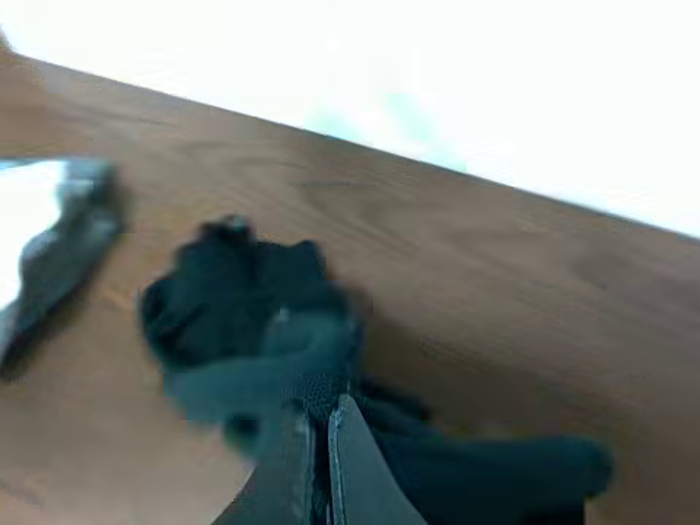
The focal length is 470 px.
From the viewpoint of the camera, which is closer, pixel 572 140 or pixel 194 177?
pixel 572 140

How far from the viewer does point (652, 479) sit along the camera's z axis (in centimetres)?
38.8

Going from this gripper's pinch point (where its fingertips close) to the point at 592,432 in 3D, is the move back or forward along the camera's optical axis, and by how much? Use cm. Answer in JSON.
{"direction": "forward", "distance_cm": 31.7}

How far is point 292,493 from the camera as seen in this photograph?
0.059 metres

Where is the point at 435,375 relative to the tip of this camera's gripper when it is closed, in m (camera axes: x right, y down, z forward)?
(0.085, 0.071, 0.353)

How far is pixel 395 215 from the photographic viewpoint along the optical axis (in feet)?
1.867

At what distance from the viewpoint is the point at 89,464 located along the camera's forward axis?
41.4 centimetres

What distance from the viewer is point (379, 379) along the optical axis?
0.448 metres

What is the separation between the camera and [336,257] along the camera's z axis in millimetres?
537

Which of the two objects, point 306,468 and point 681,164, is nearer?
point 306,468

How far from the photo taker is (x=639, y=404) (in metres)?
0.423

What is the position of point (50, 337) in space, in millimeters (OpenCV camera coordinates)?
(-327, 82, 494)

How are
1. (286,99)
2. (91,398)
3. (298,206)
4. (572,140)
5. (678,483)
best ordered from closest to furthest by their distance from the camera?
(678,483)
(91,398)
(572,140)
(298,206)
(286,99)

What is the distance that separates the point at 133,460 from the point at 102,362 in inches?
4.46

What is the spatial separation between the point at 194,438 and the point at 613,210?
50.5cm

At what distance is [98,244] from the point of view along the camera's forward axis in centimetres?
54.4

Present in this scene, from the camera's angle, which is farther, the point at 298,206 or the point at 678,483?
the point at 298,206

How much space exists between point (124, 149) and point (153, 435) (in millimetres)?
439

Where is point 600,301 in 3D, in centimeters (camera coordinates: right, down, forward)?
(24.9, 3.9, 48.5)

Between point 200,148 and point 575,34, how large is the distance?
481mm

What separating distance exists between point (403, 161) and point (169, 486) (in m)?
0.456

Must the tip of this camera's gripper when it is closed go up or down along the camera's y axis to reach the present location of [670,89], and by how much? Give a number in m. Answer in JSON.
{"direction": "up", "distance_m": 0.186}

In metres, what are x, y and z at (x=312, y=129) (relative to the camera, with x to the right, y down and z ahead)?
(-0.054, -0.190, 0.670)

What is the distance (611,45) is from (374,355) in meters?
0.349

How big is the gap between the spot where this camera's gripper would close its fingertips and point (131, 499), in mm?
391

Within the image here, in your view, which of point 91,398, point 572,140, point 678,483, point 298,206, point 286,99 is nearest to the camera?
point 678,483

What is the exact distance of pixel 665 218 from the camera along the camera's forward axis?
1.725 ft
